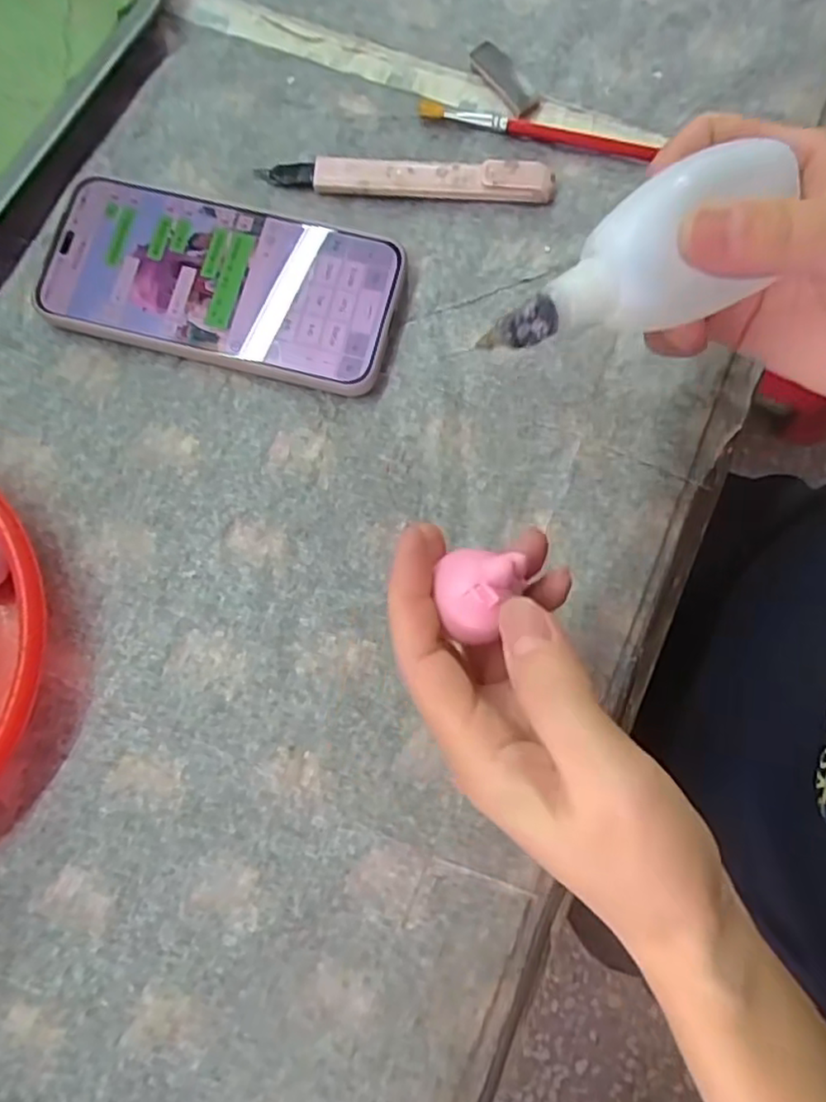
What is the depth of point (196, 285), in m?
0.30
